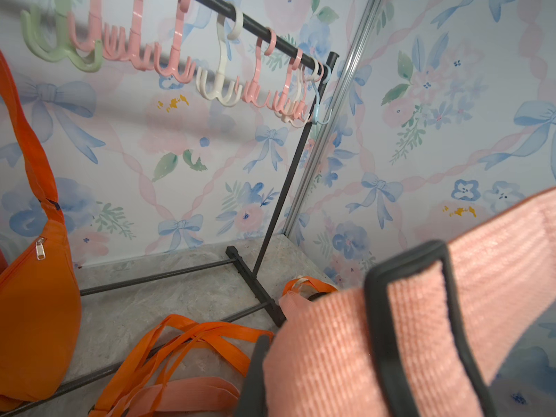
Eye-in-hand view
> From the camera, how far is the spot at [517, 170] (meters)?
0.570
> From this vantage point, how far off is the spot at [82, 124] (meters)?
0.462
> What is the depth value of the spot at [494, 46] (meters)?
0.590
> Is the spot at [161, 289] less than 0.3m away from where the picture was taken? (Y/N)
N
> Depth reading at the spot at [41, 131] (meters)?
0.425
